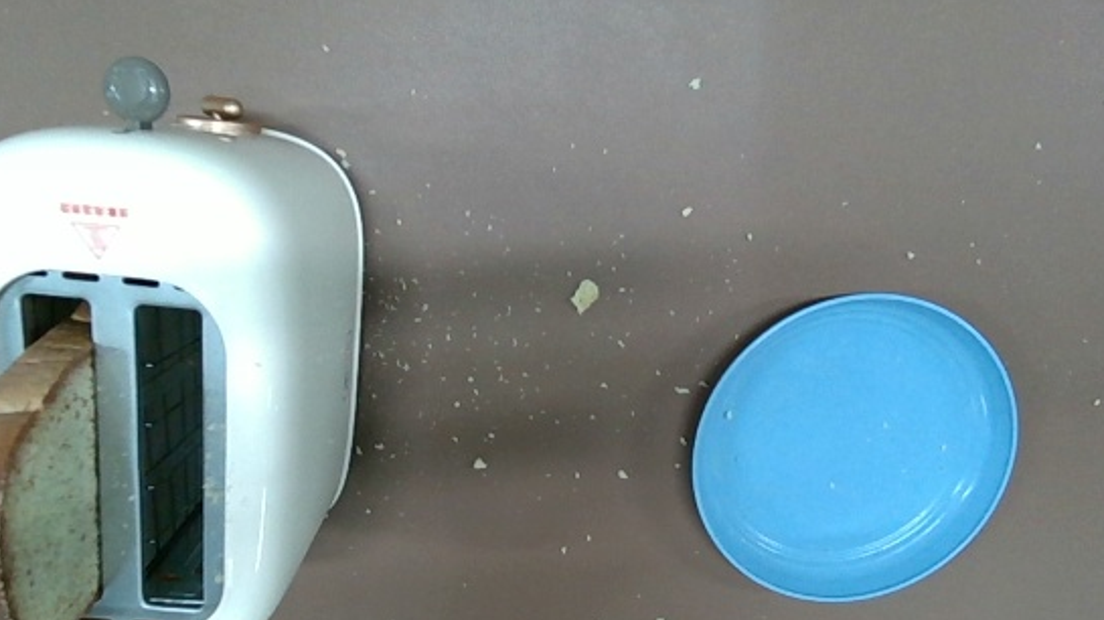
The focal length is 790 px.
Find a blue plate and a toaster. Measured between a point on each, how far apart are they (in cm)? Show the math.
Blue plate: at (857, 444), depth ≈ 48.7 cm
Toaster: at (205, 236), depth ≈ 28.3 cm
Difference in the image plane ≈ 33.5 cm
Depth difference = 48.7 - 28.3 = 20.4 cm
Total distance = √(difference in the image plane² + depth difference²) = √(33.5² + 20.4²) = 39.2 cm
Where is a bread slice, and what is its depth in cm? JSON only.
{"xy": [15, 499], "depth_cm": 25.0}
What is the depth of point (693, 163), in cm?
44.2
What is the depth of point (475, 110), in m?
0.430
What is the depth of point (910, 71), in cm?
43.3
